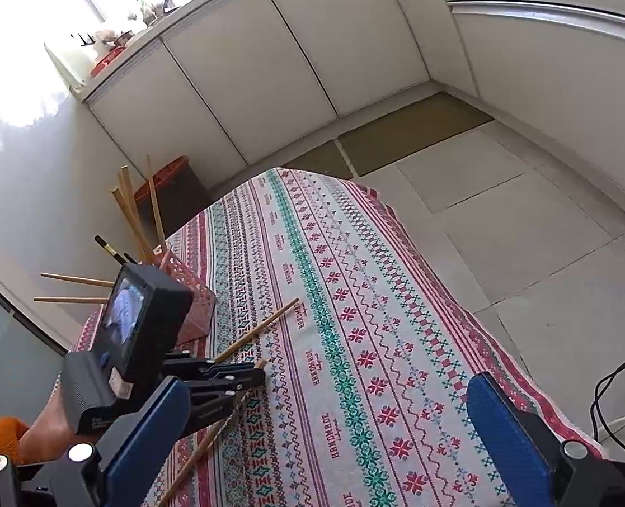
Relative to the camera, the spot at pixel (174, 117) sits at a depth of 1167 millimetres.
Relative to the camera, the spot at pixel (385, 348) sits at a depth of 274 millimetres.
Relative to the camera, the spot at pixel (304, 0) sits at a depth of 962 millimetres.
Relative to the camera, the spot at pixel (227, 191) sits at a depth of 1391 millimetres.
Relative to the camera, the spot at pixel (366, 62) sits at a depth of 1127 millimetres.
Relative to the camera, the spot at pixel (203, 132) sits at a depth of 1225 millimetres.
